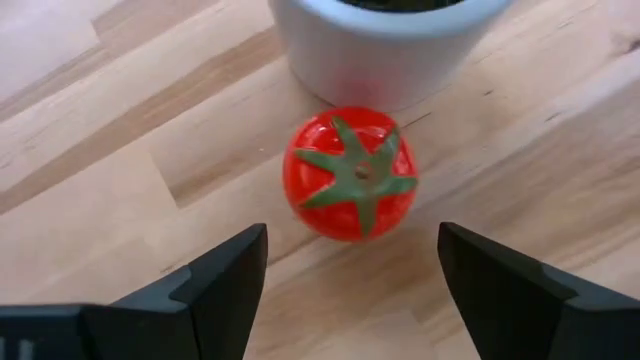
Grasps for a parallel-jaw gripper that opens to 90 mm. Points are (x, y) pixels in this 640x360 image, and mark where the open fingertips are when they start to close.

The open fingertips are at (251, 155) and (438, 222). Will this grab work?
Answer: Yes

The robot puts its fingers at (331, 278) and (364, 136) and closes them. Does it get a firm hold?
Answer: No

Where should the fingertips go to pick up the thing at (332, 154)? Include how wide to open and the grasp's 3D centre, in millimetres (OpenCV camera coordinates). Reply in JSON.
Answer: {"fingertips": [[269, 149], [425, 211]], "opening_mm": 74, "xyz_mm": [9, 0, 144]}

